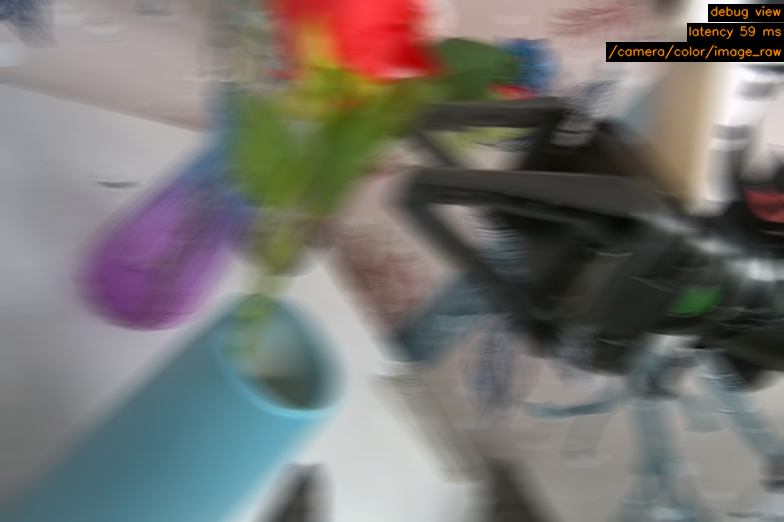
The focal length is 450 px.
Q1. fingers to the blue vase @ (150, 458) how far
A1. 166mm.

